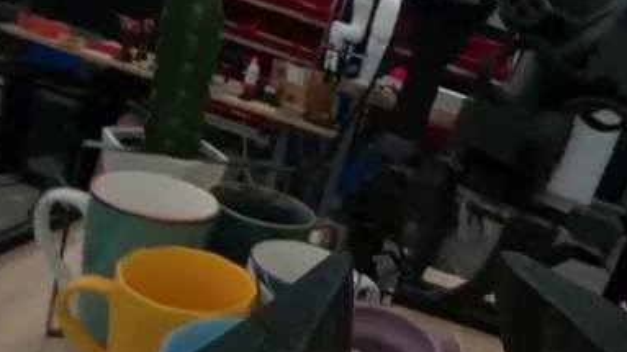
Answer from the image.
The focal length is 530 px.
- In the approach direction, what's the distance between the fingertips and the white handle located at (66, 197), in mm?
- about 289 millimetres
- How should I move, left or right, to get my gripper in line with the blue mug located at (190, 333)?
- left
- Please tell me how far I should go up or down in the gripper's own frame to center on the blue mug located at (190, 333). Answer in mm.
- down: 124 millimetres
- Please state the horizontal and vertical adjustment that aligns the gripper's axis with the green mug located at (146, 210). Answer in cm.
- left: 18.4 centimetres / down: 9.0 centimetres
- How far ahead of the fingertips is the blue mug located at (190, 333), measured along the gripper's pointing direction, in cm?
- about 15.7 centimetres
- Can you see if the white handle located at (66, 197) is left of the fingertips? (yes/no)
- yes
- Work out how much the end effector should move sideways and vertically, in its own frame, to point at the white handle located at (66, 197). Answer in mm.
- left: 262 millimetres / down: 92 millimetres
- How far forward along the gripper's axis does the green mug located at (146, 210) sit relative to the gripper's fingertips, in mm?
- about 257 millimetres
